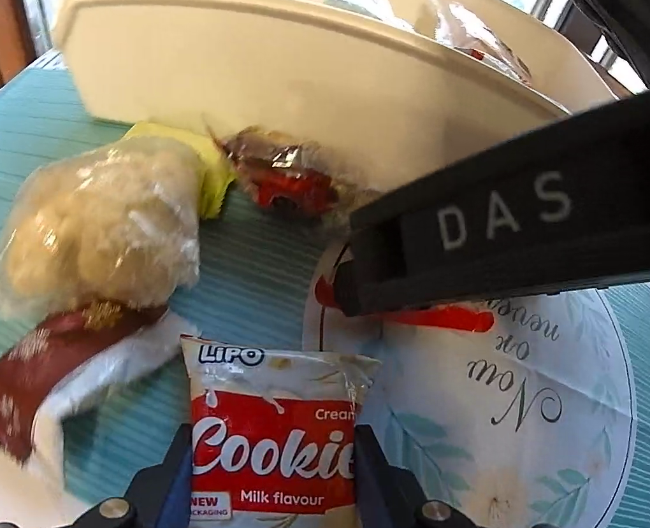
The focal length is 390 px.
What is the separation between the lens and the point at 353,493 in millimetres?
96

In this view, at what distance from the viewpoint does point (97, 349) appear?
0.108m

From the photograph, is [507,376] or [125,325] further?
[507,376]

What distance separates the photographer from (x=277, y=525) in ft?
0.288

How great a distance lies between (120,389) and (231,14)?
0.478 feet

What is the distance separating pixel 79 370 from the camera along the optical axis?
0.100m

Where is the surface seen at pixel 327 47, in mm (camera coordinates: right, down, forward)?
(4, -82, 133)

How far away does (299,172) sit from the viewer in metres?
0.138

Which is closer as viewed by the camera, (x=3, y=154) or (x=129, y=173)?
(x=129, y=173)

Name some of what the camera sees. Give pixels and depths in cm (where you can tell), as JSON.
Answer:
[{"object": "maroon-and-white packet", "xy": [50, 378], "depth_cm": 9.5}, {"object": "cream bin", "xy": [273, 65], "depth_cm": 14.5}, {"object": "patterned tablecloth", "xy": [496, 479], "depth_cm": 12.9}, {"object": "yellow packet", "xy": [209, 167]}, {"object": "red wrapper", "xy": [292, 186], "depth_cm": 13.9}, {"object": "red-and-white cookie packet", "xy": [273, 454], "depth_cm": 9.7}]

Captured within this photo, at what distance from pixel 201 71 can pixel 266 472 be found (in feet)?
0.522

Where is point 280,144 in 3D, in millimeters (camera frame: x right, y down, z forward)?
(-15, -46, 144)

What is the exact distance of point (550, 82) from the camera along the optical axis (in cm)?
28.3

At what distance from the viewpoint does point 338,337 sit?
147mm

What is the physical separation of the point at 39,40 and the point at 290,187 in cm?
79.1

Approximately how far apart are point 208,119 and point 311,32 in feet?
0.240

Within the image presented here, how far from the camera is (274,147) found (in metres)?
0.141

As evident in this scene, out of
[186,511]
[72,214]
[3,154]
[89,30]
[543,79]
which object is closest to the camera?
[186,511]
